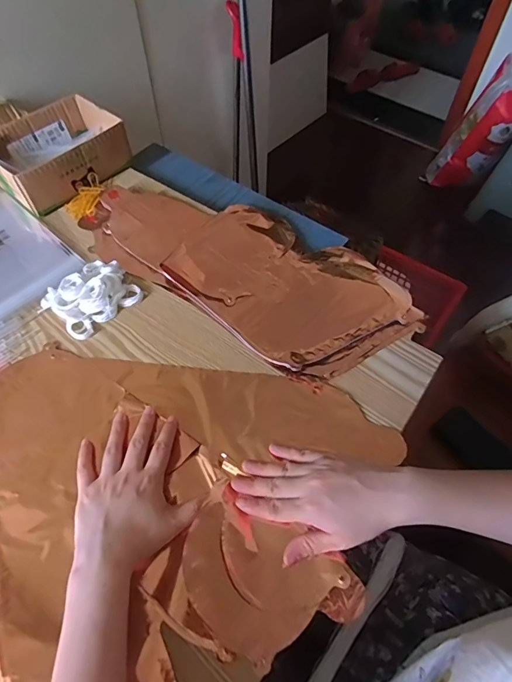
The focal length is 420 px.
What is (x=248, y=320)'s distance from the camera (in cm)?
52.7

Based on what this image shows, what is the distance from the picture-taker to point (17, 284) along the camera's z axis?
1.839ft

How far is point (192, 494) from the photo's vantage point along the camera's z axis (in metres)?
0.417

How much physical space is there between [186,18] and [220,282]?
2.947 feet

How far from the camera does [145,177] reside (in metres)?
0.682

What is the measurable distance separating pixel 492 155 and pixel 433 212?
1.073 feet

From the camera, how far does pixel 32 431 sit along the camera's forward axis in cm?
44.8

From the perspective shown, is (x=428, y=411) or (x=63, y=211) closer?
(x=63, y=211)

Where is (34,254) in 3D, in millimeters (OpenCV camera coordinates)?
(-308, -121, 590)

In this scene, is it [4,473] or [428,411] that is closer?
[4,473]

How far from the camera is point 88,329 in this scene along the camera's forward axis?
518 mm

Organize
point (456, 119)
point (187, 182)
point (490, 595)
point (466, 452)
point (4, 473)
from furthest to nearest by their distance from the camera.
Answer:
point (456, 119)
point (466, 452)
point (187, 182)
point (490, 595)
point (4, 473)

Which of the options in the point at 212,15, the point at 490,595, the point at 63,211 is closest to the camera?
the point at 490,595

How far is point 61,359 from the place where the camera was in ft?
1.623

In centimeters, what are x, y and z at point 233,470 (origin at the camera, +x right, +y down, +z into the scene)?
(-2.3, 13.0, 42.5)

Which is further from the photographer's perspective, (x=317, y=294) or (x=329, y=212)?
(x=329, y=212)

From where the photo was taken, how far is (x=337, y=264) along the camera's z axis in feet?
1.936

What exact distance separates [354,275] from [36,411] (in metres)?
0.426

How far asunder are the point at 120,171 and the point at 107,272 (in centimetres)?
24.9

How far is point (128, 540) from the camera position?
35.8 cm

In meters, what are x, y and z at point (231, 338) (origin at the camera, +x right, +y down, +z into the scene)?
(-0.030, -0.002, 0.514)

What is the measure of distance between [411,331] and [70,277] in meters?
0.437

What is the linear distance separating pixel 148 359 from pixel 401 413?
0.294 metres
